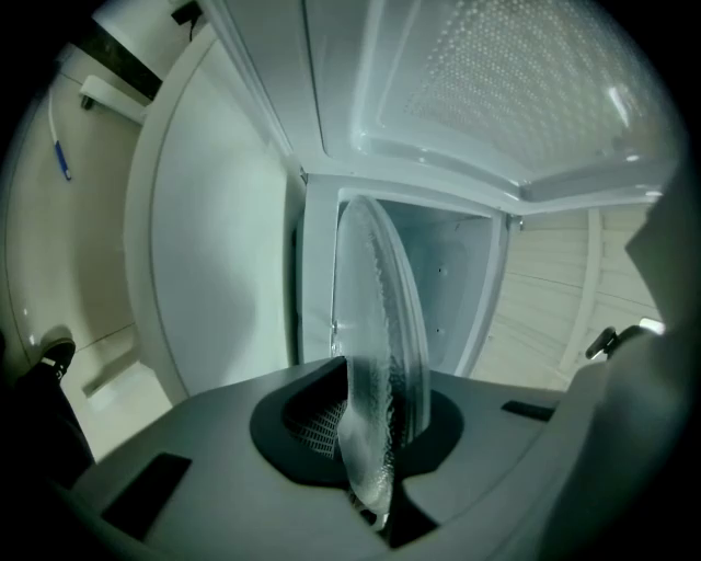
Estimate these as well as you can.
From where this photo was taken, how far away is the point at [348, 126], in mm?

61 millimetres

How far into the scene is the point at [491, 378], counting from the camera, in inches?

69.2 inches

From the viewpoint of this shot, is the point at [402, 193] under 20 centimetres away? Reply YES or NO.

YES

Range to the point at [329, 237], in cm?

13.2 centimetres

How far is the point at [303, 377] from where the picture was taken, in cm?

7.7 centimetres

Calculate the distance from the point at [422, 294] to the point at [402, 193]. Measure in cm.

25.0 centimetres

